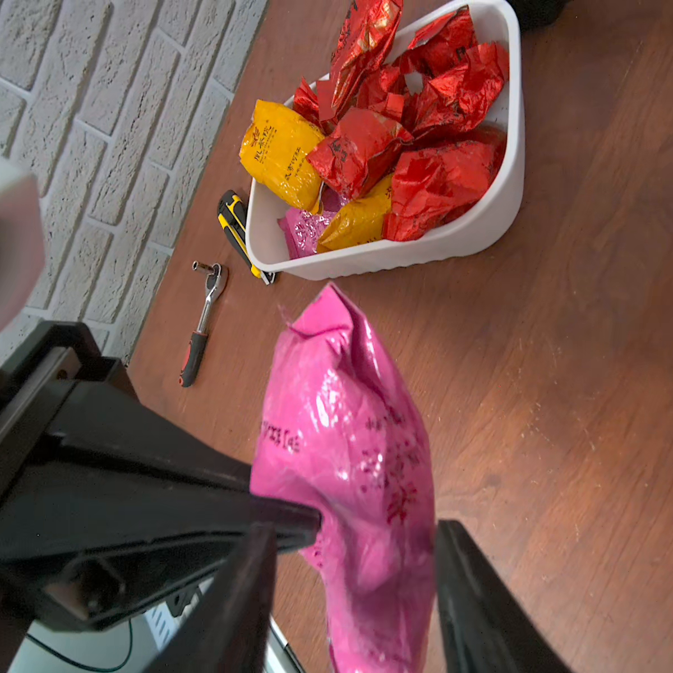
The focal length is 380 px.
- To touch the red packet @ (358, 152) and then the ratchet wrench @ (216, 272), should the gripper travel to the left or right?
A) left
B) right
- A
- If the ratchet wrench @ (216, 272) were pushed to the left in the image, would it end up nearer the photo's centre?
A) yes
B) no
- B
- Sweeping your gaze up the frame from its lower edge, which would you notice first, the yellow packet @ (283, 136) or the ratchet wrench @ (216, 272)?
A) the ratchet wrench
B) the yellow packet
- A
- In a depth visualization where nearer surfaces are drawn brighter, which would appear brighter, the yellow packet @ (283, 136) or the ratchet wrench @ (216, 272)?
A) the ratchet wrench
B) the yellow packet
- B
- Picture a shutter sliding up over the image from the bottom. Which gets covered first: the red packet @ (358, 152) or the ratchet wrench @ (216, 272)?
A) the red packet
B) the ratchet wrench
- B
